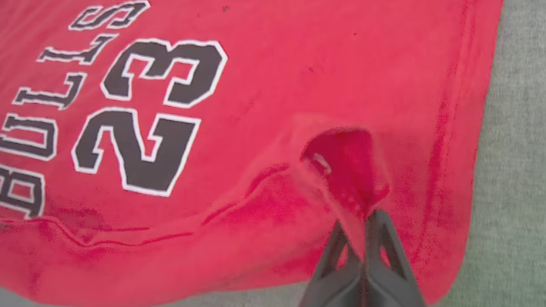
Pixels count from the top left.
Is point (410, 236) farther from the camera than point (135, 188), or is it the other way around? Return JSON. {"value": "point (135, 188)"}
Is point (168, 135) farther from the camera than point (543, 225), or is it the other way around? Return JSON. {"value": "point (168, 135)"}
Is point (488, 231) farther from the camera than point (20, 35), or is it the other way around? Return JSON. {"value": "point (20, 35)"}
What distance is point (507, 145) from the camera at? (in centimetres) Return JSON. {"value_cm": 14.4}
